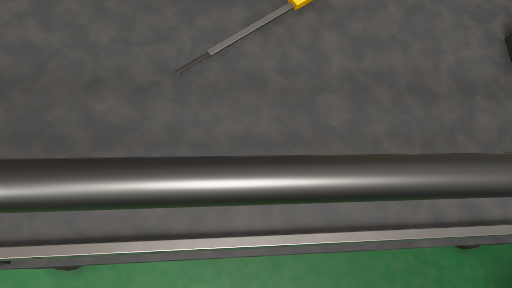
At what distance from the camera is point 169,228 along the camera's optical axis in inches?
23.28

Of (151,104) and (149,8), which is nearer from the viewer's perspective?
(151,104)

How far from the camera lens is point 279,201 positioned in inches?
10.50

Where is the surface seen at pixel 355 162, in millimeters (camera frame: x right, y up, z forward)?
(70, -13, 272)

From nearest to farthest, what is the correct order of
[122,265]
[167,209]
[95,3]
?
1. [167,209]
2. [95,3]
3. [122,265]

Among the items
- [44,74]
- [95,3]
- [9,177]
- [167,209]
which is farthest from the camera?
[95,3]

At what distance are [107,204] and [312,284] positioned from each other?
1330 mm

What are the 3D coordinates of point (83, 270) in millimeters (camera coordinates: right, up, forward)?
(-602, -441, 1352)

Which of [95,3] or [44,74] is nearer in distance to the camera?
[44,74]

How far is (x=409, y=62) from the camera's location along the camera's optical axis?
0.76 metres

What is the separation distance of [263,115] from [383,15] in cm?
34.5

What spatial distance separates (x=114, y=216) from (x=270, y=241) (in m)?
0.24

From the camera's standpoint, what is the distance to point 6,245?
552 mm

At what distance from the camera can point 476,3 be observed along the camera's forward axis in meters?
0.84

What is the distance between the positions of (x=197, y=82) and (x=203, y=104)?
0.04 m

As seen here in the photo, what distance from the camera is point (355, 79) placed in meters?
0.73

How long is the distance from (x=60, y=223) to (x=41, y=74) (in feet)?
0.83

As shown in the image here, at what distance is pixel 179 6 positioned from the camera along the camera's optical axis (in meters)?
0.73

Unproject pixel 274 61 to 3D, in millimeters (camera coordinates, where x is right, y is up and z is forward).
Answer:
(34, 153, 717)

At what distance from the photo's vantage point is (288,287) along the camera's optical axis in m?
1.43

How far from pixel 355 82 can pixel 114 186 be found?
1.886 ft

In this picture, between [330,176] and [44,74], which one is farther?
[44,74]

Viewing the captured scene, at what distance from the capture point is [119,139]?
2.054 ft
